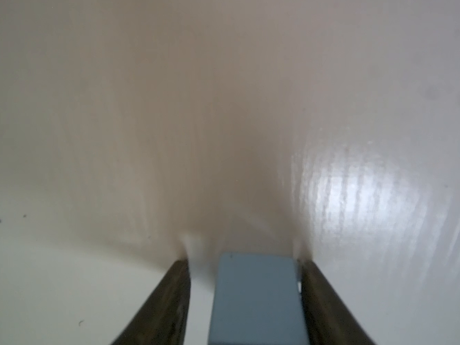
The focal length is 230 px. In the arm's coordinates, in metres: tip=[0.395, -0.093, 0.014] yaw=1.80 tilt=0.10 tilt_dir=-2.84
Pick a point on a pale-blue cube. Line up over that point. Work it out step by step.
Pale-blue cube: at (258, 302)
Spot straight below the gripper: (244, 269)
Gap right in the image: about 0.005 m
Gap up in the image: about 0.008 m, ignoring height (the point only appears below the landing spot because of the viewpoint)
Image right, in the arm's axes = (cos(yaw), sin(yaw)) = (cos(1.80), sin(1.80)) = (-0.227, 0.974)
Image up, in the arm's axes = (-sin(yaw), cos(yaw)) = (-0.974, -0.227)
Move = gap right * image right + gap up * image up = 0.005 * (-0.227, 0.974) + 0.008 * (-0.974, -0.227) = (-0.009, 0.003) m
Goal = tip + move = (0.395, -0.093) + (-0.009, 0.003) = (0.386, -0.090) m
Length of the move = sqrt((-0.009)^2 + 0.003^2) = 0.009 m
Already lined up (within 0.02 m)? 0.009 < 0.02, so yes
